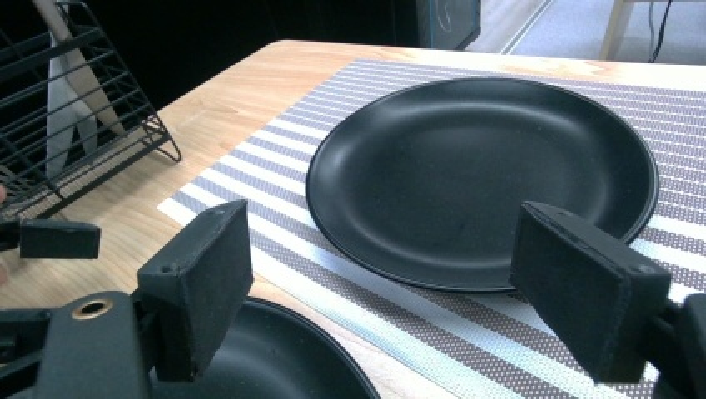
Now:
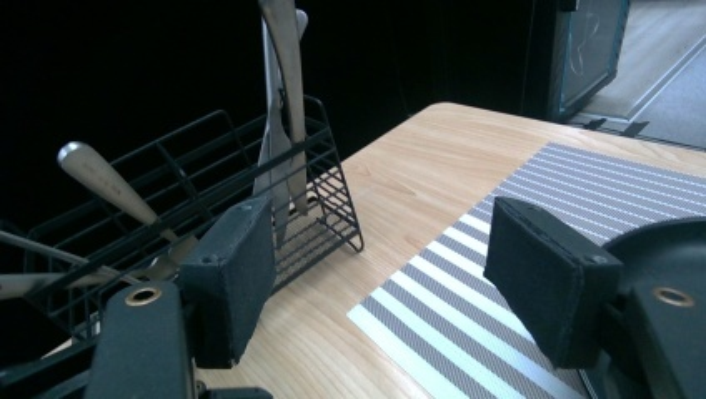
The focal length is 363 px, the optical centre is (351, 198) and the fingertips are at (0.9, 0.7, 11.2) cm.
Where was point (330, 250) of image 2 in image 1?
[138, 156]
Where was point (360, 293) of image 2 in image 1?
[172, 190]
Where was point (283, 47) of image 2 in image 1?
out of view
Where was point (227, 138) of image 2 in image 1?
[6, 53]
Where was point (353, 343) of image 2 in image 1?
[158, 226]
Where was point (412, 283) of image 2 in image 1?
[218, 175]
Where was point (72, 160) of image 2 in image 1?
out of view
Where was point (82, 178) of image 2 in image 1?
out of view
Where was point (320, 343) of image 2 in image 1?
[130, 233]
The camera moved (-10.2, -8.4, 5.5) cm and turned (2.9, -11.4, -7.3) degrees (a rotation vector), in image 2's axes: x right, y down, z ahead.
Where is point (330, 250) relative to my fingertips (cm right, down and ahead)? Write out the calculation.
In image 1: (138, 156)
Lens distortion: small
With the camera's turn undone = (138, 156) rotated by (-2.9, 11.4, 7.3) degrees = (232, 157)
Parallax in x = 232 - 330 = -98 px
Pixels from centre = 232 - 351 = -119 px
Depth = (focal length · move right - pixels from centre · move ahead) / parallax = (363 · (-10.2) - (-119) · 5.5) / (-98) = (-3702.6 - (-654.5)) / (-98) = -3048.1 / (-98) = 31.1 cm
Right of the camera = (x - centre x) · depth / focal length = (330 - 351) · 31.1 / 363 = -1.8 cm
Down from the camera = (y - centre y) · depth / focal length = (250 - 198) · 31.1 / 363 = 4.5 cm
Offset = (right, down, depth) - fingertips = (-1.8, 4.5, 31.1) - (0.9, 0.7, 11.2) = (-2.7, 3.8, 19.9) cm
Would the fingertips close on that exact spot? no
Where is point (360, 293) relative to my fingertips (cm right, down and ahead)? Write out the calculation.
In image 1: (172, 190)
Lens distortion: small
With the camera's turn undone = (172, 190) rotated by (-2.9, 11.4, 7.3) degrees = (256, 192)
Parallax in x = 256 - 360 = -104 px
Pixels from centre = 256 - 351 = -95 px
Depth = (focal length · move right - pixels from centre · move ahead) / parallax = (363 · (-10.2) - (-95) · 5.5) / (-104) = (-3702.6 - (-522.5)) / (-104) = -3180.1 / (-104) = 30.6 cm
Right of the camera = (x - centre x) · depth / focal length = (360 - 351) · 30.6 / 363 = 0.8 cm
Down from the camera = (y - centre y) · depth / focal length = (293 - 198) · 30.6 / 363 = 8.0 cm
Offset = (right, down, depth) - fingertips = (0.8, 8.0, 30.6) - (0.9, 0.7, 11.2) = (-0.1, 7.3, 19.4) cm
Would the fingertips close on that exact spot? no
